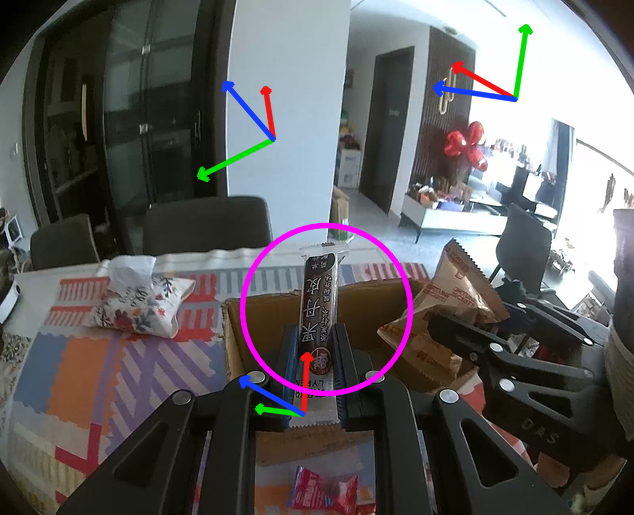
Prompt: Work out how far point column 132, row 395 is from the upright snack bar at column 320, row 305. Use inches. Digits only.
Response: 13.5

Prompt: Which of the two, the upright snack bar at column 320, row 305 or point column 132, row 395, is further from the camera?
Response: point column 132, row 395

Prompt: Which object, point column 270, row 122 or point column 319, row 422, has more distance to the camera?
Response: point column 270, row 122

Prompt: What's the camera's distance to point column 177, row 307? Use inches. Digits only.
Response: 15.1

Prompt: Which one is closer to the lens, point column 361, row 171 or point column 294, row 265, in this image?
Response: point column 294, row 265

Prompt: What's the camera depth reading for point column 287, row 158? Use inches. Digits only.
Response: 46.9

